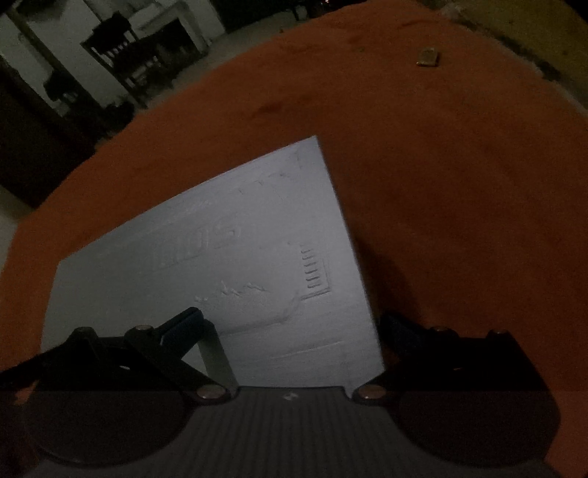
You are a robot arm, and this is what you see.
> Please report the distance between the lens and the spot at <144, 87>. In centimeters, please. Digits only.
215.9
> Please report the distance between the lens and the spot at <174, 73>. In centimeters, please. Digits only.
217.0
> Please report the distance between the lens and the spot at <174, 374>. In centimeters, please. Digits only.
6.0
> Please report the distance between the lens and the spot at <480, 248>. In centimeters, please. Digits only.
24.8
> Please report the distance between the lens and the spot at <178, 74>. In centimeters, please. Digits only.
212.1
